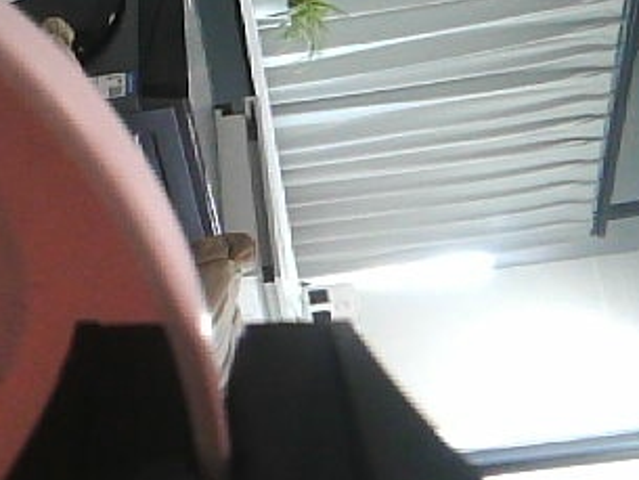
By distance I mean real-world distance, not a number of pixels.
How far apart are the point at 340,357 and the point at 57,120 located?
3.9 centimetres

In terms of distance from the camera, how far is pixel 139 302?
0.151m

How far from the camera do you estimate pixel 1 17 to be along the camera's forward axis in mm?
109

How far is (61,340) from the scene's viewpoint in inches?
6.48

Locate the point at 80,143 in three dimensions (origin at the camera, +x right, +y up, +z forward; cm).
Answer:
(-2.4, 1.0, 10.3)

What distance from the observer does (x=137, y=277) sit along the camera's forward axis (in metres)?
0.150

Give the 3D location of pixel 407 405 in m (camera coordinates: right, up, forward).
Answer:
(0.008, -0.016, 0.104)

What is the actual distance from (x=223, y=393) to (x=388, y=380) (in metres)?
0.017

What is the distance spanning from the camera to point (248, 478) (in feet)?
0.322

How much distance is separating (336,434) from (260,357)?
0.015 metres

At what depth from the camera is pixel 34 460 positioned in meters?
0.098

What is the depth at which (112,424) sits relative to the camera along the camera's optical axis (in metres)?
0.102

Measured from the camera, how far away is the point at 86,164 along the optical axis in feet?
0.340

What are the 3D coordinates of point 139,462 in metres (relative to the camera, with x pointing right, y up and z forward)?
(-0.016, -0.020, 0.096)

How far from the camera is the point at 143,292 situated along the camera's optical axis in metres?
0.149
